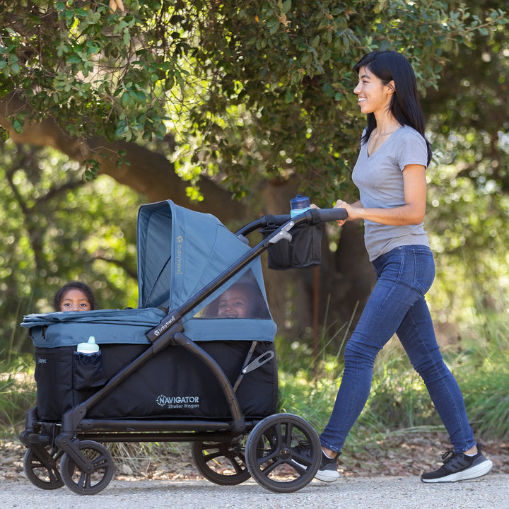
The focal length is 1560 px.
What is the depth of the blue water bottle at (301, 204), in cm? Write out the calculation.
Endpoints: (298, 194), (298, 214)
Actual span ≈ 9.2 cm
Apparent span = 214 − 194 = 20 px
Depth = focal length × actual span / apparent span = 1560 × 9.2 / 20 = 717.6 cm
